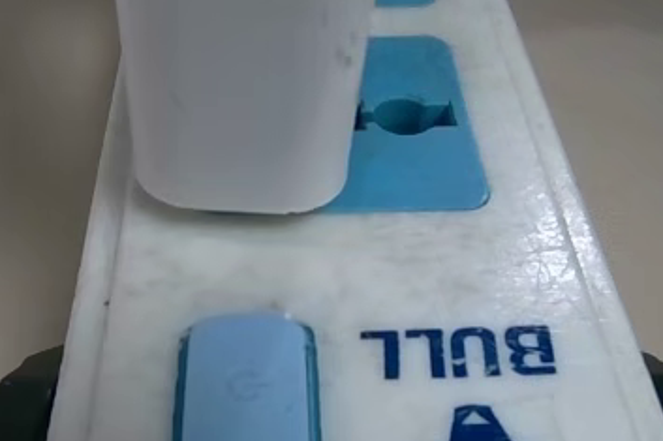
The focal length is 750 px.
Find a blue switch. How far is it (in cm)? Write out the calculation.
Position in the image: (246, 423)
Edges: (175, 415), (316, 415)
Span in pixels = 316 - 175 = 141 px
Real span: about 1.3 cm
Depth = focal length * real span / span in pixels = 750 * 1.3 / 141 = 6.9 cm
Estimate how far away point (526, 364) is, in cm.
7.0
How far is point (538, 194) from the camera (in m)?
0.084
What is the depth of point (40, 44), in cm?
14.9
